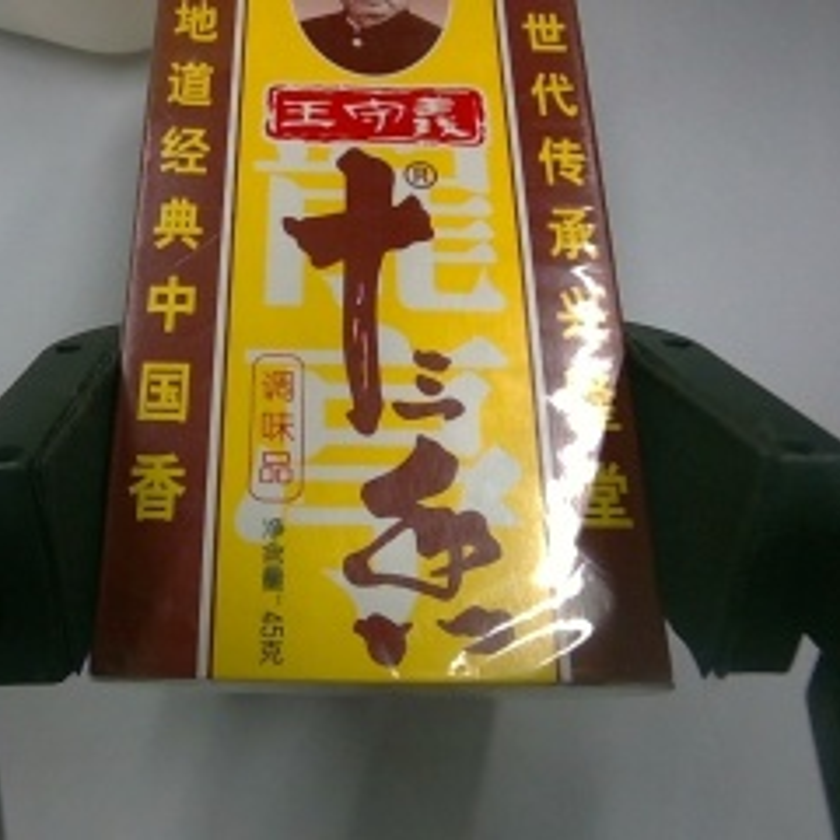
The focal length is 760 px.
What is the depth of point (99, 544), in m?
0.08
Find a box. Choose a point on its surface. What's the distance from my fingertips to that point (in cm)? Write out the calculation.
Where the fingertips would meet: pixel (352, 387), depth ≈ 10.8 cm
Box: pixel (376, 519), depth ≈ 7.4 cm
Ahead = object depth − fingertip depth = 7.4 − 10.8 = -3.4 cm
Right of the fingertips ≈ 0.1 cm
Down from the fingertips ≈ 1.4 cm
Distance = √(ahead² + right² + down²) = √((-3.4)² + 0.1² + 1.4²) = 3.7 cm
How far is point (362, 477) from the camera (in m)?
0.08
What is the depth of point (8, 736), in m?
0.11
